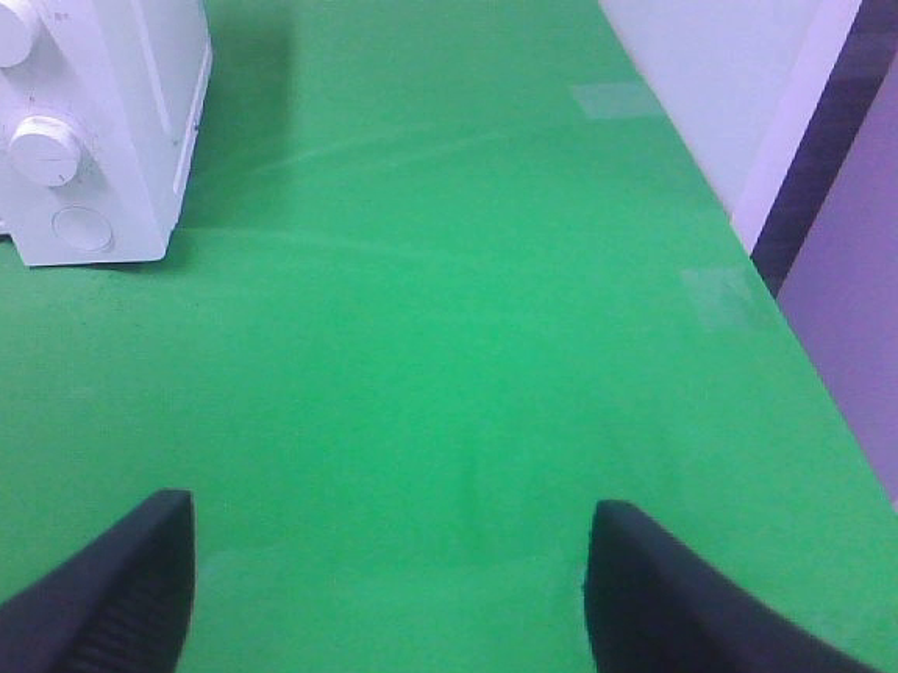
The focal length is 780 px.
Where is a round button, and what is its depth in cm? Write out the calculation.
Pixel: (83, 230)
Edge pixels: (53, 229), (111, 229)
Size in the image = 111 - 53 = 58 px
Real size ~ 3.5 cm
Depth = focal length * real size / size in the image = 780 * 3.5 / 58 = 47.1 cm
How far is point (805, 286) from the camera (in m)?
1.271
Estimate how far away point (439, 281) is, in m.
0.530
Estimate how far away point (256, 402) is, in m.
0.461
